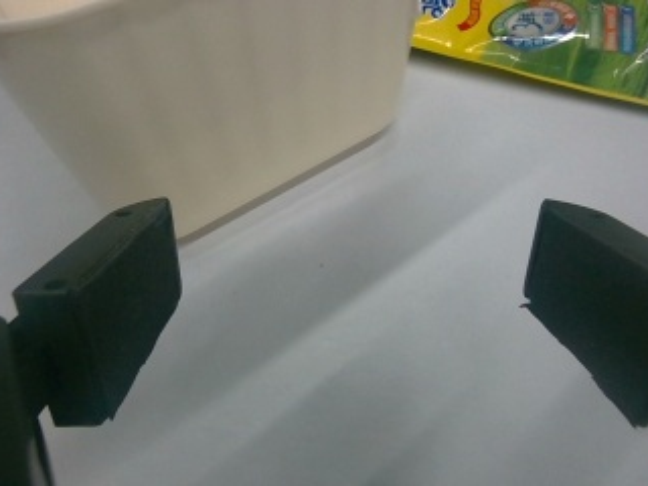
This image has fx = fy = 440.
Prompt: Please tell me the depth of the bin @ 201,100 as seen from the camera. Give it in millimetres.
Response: 126

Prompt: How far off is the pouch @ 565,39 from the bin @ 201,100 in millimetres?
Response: 187

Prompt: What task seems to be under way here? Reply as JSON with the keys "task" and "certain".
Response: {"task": "possibly picking up or moving items on a tabletop, with the gripper open and empty", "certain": false}

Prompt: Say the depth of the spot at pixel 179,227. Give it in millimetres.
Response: 156

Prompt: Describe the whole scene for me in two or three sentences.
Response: Two dark gripper fingers are spread apart over a pale, smooth surface, with nothing between them. A cream-coloured container with slanted sides stands at the upper left, and part of a shiny yellow and green packet shows at the upper right. Soft shadows stretch diagonally across the surface.

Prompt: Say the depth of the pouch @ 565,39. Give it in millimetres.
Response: 214

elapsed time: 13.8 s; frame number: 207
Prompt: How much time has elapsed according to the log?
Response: The elapsed time is 13.8 s.

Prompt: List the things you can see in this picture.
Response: I can see two dark gripper fingers, a cream container, and a yellow and green printed packet on a pale surface.

